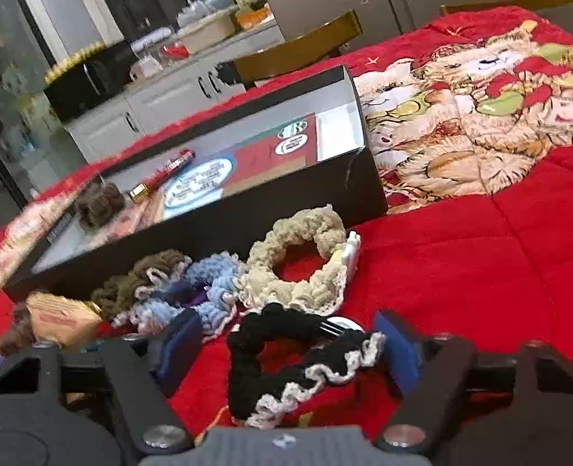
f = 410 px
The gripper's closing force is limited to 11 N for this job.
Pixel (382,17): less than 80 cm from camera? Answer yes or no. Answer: no
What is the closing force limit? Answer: The closing force limit is 11 N.
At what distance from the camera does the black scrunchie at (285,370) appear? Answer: approximately 11 cm
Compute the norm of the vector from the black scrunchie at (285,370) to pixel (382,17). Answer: approximately 142 cm
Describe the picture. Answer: A black-sided open box and several crinkled fabric loops rest on a red patterned cloth, with dark gripper parts at the bottom edge.
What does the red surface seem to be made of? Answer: It seems to be made of fabric.
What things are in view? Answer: Open box, fabric loops, red patterned cloth, gripper fingers
